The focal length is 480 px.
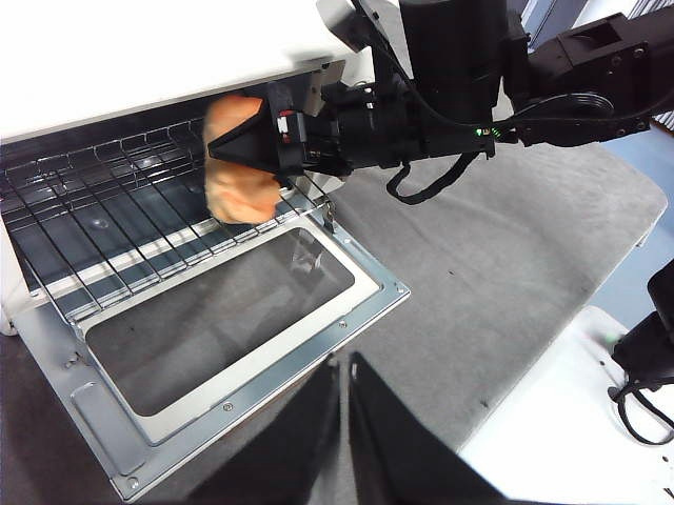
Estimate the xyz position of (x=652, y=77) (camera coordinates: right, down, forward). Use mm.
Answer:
(168, -97, 263)

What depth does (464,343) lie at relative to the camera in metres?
0.501

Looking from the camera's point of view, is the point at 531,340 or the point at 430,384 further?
the point at 531,340

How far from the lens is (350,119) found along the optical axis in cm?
33.6

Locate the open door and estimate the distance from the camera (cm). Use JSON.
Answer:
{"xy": [243, 390], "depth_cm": 36.0}

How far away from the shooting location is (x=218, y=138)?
14.05 inches

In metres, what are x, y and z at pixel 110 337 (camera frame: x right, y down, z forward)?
(-0.196, 0.070, 0.402)

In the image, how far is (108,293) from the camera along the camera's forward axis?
392 millimetres

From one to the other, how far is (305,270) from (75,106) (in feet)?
0.918

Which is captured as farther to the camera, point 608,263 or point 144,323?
point 608,263

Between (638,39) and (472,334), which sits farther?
(472,334)

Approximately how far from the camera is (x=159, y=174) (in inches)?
19.91

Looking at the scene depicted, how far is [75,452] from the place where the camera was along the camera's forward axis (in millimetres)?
341

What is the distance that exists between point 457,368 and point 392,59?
306 millimetres

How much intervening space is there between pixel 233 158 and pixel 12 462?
0.855ft

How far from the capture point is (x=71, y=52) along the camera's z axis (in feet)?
0.969

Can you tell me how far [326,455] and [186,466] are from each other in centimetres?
31.0

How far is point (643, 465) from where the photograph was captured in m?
0.459
